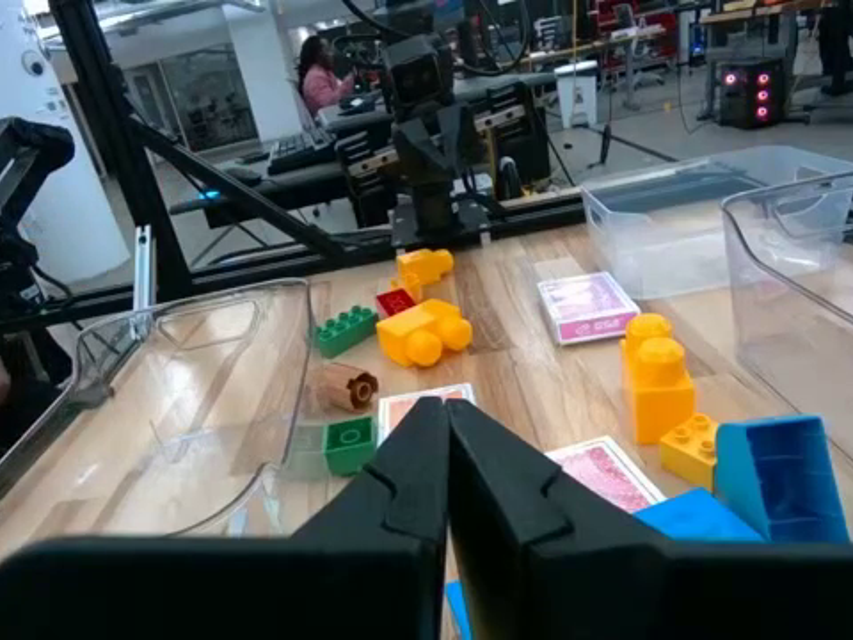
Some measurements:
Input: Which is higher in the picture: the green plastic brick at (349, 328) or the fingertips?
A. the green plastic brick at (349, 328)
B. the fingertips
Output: A
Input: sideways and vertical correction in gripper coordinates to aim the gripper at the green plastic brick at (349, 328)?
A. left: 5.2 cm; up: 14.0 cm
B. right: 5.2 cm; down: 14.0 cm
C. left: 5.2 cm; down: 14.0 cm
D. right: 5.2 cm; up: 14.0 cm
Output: C
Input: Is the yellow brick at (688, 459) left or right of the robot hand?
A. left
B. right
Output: B
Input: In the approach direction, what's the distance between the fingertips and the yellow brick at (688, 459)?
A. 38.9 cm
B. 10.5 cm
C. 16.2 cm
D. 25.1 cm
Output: C
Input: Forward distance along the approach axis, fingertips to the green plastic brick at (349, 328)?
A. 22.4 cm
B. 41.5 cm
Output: B
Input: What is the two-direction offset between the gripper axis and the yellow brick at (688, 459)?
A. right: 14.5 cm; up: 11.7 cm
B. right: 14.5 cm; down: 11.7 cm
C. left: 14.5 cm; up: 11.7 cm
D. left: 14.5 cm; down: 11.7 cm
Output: B
